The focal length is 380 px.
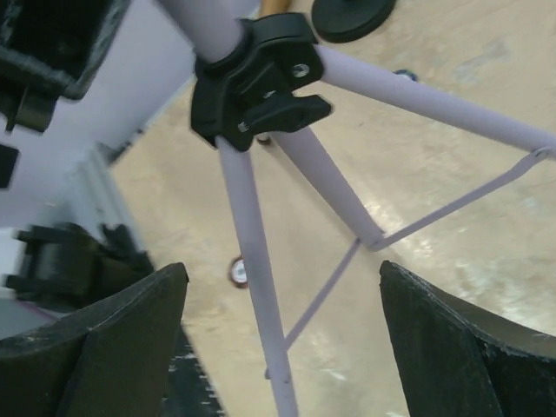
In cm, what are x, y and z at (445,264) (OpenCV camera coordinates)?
(14.7, 4.9, 32.7)

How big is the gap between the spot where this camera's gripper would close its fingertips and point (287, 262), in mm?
263

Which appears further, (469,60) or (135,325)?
(469,60)

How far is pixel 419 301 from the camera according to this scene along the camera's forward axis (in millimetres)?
93

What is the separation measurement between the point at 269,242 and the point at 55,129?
437 mm

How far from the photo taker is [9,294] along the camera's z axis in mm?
360

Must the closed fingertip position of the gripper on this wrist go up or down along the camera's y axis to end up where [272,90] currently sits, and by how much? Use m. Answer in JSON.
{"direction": "up", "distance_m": 0.076}

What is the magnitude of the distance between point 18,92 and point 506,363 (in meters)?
0.150

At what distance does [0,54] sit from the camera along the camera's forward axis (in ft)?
0.365

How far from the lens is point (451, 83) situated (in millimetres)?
380

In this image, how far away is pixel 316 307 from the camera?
0.365m

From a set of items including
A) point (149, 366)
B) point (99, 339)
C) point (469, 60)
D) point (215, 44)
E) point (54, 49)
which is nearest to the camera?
point (99, 339)

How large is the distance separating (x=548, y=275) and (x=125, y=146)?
627 mm

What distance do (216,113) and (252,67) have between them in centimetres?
2.3

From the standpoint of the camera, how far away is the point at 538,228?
0.985 ft

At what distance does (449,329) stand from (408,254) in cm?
28.5

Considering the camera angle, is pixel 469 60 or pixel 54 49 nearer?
pixel 54 49

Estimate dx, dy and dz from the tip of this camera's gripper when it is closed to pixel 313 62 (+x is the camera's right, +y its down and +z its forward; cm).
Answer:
(1.2, -8.6, 0.2)

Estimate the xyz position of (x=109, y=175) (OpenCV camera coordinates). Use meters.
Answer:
(-0.278, -0.055, 0.629)

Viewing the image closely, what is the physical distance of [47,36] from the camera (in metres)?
0.115

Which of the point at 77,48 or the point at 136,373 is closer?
the point at 136,373

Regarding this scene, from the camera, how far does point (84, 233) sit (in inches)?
16.23

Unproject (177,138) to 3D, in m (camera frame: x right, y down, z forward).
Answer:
(-0.152, -0.106, 0.575)

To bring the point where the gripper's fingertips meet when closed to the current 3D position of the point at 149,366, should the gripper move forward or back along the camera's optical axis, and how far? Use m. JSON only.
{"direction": "back", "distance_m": 0.055}

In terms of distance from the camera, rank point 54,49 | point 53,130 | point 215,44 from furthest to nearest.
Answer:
point 53,130 → point 215,44 → point 54,49

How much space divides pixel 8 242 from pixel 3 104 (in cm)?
31.1

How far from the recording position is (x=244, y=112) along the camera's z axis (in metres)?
0.159
